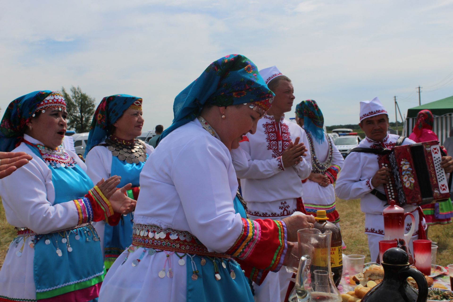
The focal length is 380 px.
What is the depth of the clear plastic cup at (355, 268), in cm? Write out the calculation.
Opposite edges: (355, 254), (351, 284)
Physical size ~ 18.5 cm
Size in pixels = sqrt((355 - 351)**2 + (284 - 254)**2) = 30 px
Depth = focal length * physical size / size in pixels = 380 * 18.5 / 30 = 234.3 cm
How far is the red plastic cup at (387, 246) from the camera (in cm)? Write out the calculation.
Opposite edges: (381, 240), (381, 261)
Physical size ~ 12.4 cm
Size in pixels = 261 - 240 = 21 px
Depth = focal length * physical size / size in pixels = 380 * 12.4 / 21 = 224.4 cm
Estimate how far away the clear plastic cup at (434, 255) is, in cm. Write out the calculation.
Opposite edges: (434, 244), (433, 264)
Physical size ~ 13.5 cm
Size in pixels = sqrt((434 - 433)**2 + (264 - 244)**2) = 20 px
Depth = focal length * physical size / size in pixels = 380 * 13.5 / 20 = 256.5 cm
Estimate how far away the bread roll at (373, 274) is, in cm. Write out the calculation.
Opposite edges: (363, 274), (383, 275)
Physical size ~ 10.9 cm
Size in pixels = sqrt((383 - 363)**2 + (275 - 274)**2) = 20 px
Depth = focal length * physical size / size in pixels = 380 * 10.9 / 20 = 207.1 cm
